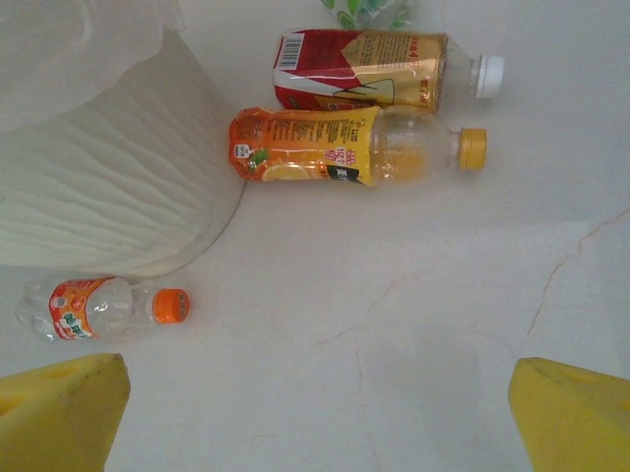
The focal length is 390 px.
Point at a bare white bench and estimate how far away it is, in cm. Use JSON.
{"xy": [413, 295], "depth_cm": 30.6}
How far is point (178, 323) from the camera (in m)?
0.360
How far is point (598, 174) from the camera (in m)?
0.289
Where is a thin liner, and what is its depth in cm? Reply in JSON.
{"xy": [89, 39], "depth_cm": 14.8}
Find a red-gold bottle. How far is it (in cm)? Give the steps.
Location: (364, 71)
Edges: (274, 69), (502, 73)
Size in pixels = sqrt((502 - 274)^2 + (73 - 69)^2) = 228 px
Physical size ≈ 17.8 cm
Distance = focal length * physical size / size in pixels = 390 * 17.8 / 228 = 30.4 cm
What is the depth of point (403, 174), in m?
0.300
